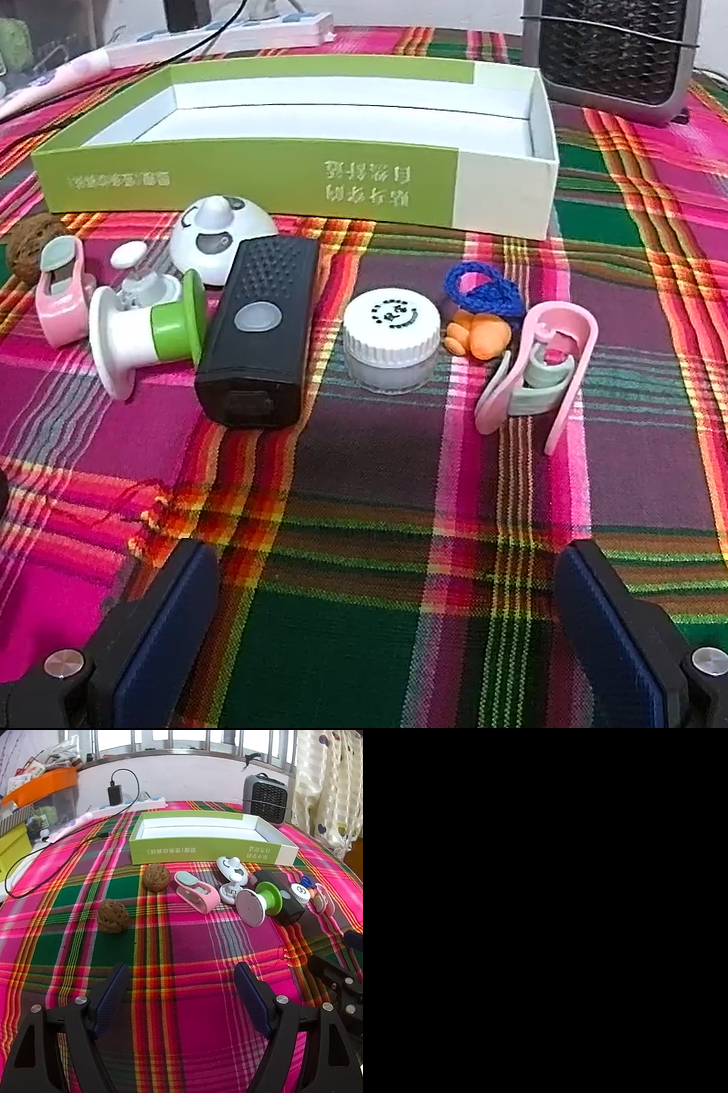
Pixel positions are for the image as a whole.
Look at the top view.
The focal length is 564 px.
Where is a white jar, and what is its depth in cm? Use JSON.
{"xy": [391, 340], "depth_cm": 14.6}
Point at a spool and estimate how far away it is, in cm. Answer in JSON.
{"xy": [142, 335], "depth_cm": 14.3}
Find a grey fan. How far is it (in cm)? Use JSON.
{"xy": [613, 24], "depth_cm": 27.4}
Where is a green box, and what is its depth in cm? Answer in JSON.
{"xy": [311, 180], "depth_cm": 20.7}
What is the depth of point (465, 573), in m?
0.121
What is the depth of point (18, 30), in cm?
43.8
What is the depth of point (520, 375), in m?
0.143
